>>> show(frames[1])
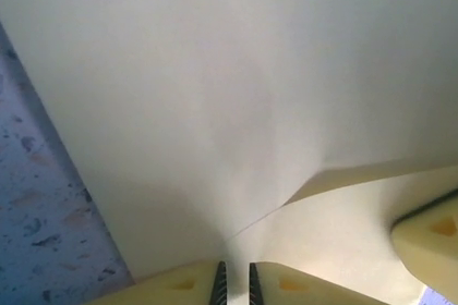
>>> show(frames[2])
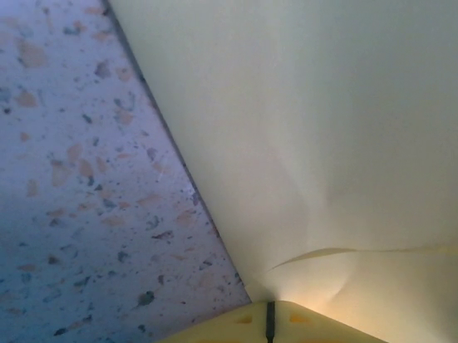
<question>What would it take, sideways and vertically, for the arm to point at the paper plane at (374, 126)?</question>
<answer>0.026 m to the right, then 0.052 m up</answer>
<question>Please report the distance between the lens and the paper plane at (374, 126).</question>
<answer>About 0.083 m</answer>
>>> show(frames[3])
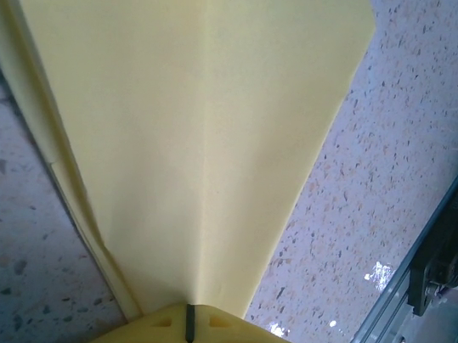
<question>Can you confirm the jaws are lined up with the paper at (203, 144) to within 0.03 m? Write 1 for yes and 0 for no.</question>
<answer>0</answer>
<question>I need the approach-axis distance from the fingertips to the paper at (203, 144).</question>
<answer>About 0.015 m</answer>
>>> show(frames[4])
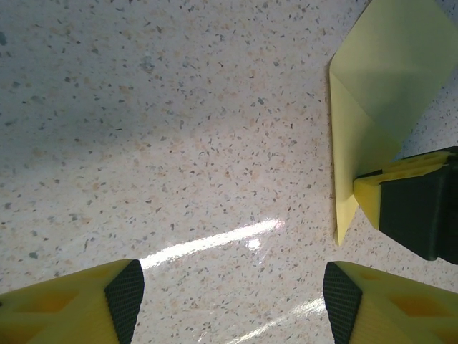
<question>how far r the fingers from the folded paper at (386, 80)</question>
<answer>About 0.211 m</answer>
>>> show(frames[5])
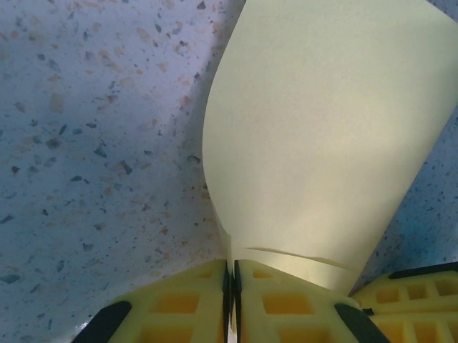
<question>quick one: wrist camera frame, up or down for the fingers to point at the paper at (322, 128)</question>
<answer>Up</answer>
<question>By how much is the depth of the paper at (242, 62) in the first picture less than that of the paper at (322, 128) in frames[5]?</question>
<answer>0.032 m</answer>
